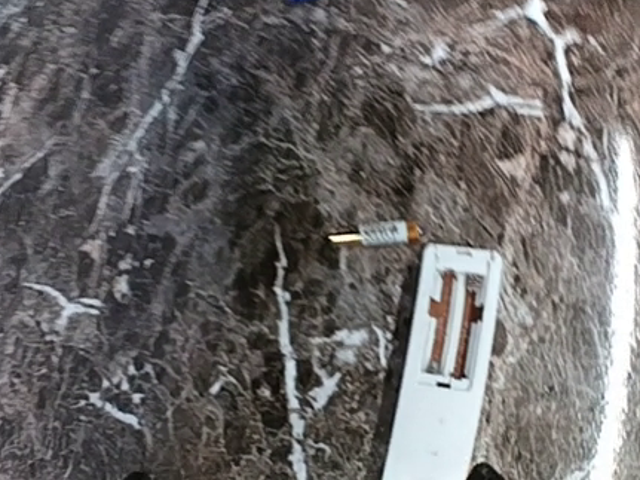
Which is the more faraway one, the surface at x=236, y=370 or the surface at x=125, y=122? Format: JSON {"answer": "surface at x=125, y=122"}
Find the depth of the surface at x=593, y=183. In mm, please. No need to be exact. Format: JSON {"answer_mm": 229}
Which one is more in the foreground, the surface at x=57, y=443 or the surface at x=573, y=346? Format: JSON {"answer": "surface at x=573, y=346"}
